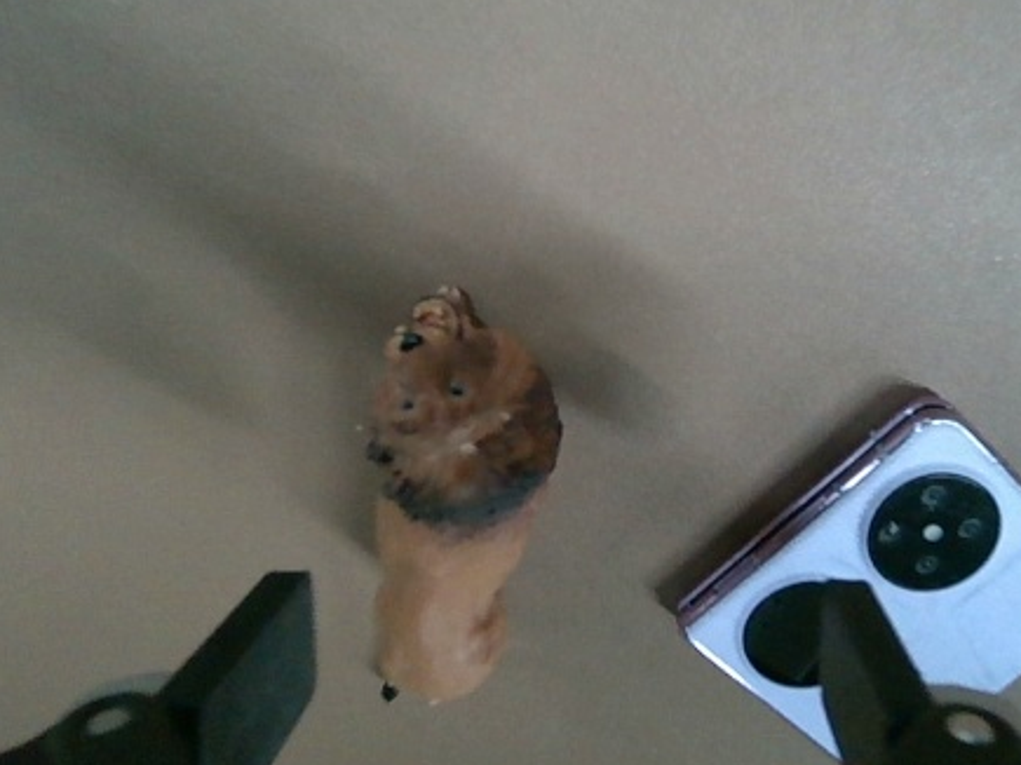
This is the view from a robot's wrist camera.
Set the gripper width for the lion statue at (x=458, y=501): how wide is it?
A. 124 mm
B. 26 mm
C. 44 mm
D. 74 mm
B
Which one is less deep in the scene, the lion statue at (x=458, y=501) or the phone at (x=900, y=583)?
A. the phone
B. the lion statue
B
